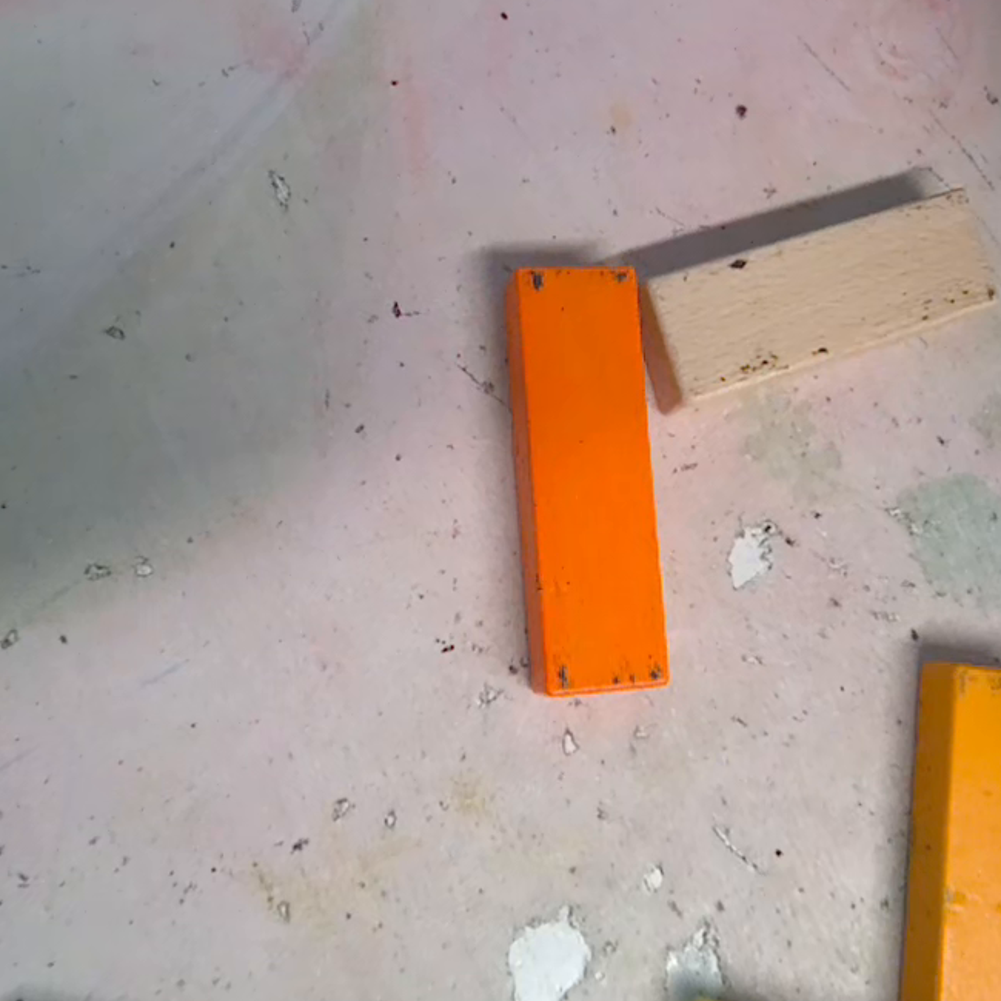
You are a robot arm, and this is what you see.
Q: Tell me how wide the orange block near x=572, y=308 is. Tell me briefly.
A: Best guess: 1.2 in.
